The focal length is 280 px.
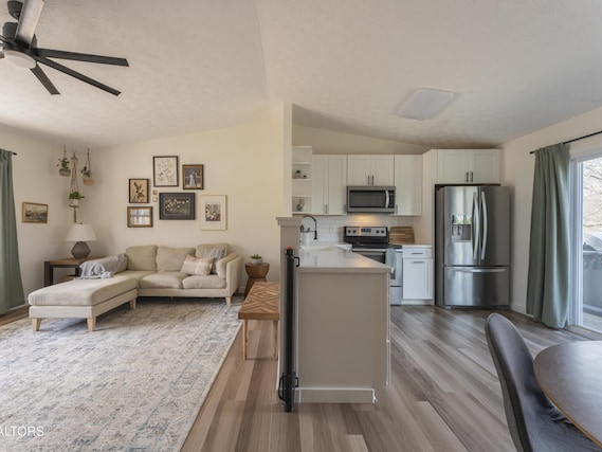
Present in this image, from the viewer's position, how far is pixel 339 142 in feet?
16.0

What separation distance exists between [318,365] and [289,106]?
3.14 meters

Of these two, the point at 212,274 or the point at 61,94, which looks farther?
the point at 212,274

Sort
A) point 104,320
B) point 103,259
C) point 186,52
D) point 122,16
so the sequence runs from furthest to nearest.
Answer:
point 103,259, point 104,320, point 186,52, point 122,16

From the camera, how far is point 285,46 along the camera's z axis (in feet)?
8.25

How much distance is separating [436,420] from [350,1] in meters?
2.78

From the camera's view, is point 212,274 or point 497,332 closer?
point 497,332

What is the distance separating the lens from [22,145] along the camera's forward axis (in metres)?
3.80

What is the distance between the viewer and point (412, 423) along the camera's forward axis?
5.59 feet

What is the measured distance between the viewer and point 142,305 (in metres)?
3.95

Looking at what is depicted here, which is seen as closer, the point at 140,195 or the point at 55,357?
the point at 55,357

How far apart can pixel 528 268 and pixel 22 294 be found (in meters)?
6.73

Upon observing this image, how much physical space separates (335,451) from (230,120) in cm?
440

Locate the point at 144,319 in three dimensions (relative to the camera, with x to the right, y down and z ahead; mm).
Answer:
(-1966, 1165, 3381)

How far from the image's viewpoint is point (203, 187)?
4804 mm

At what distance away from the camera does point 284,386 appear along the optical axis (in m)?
1.78

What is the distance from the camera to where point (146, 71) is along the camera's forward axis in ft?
9.08

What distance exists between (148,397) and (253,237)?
10.3 ft

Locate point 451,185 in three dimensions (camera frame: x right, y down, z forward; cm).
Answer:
(233, -63, 448)

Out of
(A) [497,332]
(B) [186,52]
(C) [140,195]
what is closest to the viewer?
(A) [497,332]

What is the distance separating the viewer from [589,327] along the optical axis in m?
3.25

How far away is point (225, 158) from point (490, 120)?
3870mm

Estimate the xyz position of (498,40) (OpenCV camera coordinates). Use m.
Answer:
(1.49, -1.40, 2.19)
